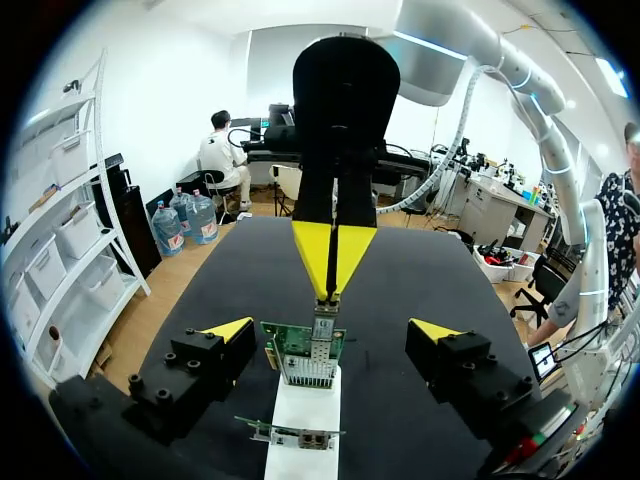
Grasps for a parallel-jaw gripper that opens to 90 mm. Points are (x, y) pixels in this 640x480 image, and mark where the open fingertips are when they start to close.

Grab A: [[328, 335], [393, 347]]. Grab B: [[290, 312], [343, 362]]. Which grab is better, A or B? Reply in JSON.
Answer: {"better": "B", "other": "finger_hits_object"}

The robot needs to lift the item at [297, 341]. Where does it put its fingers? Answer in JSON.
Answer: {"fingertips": [[293, 317], [353, 320]]}

